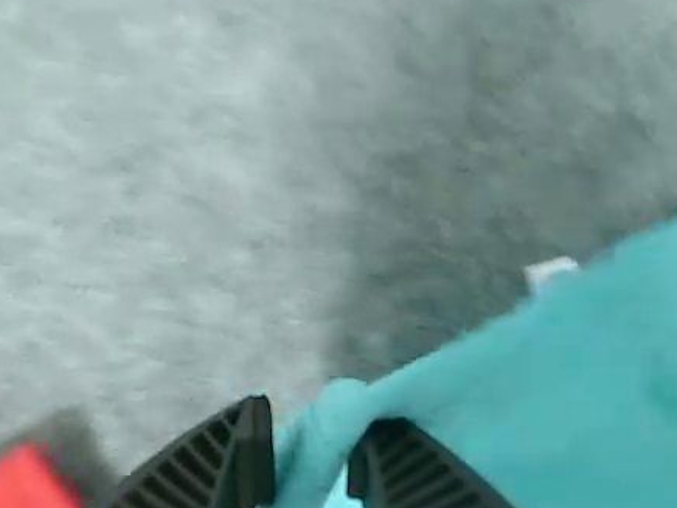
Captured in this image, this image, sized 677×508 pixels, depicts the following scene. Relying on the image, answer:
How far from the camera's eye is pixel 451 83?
221 millimetres

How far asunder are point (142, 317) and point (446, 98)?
0.394ft

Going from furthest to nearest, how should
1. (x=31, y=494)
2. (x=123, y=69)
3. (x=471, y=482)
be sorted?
(x=123, y=69) → (x=31, y=494) → (x=471, y=482)

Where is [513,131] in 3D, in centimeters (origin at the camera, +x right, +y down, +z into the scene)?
(5.3, -3.7, 21.7)

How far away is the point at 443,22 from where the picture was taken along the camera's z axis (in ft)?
0.734

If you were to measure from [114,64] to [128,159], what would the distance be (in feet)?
0.108

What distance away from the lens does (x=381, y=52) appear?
22.6 cm

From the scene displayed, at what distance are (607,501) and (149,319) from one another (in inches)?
5.83

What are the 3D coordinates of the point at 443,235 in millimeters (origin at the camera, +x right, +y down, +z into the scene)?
(32, -6, 217)

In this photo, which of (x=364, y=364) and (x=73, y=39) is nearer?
(x=364, y=364)

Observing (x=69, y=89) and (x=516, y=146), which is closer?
(x=516, y=146)

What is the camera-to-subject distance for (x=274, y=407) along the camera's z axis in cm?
22.0

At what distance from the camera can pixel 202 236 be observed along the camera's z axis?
22.9 centimetres

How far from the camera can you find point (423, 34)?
0.224 m

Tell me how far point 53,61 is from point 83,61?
11mm

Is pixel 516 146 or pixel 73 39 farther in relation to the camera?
pixel 73 39

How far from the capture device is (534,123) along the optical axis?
0.216 metres

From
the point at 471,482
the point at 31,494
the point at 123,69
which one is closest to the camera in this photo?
the point at 471,482

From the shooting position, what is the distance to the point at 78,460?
228 mm

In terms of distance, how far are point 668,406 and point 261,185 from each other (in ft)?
0.445

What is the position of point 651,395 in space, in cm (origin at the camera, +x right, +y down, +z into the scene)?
(8.5, 3.9, 19.3)

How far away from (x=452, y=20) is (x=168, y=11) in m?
0.094

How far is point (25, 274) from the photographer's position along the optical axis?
0.779 ft
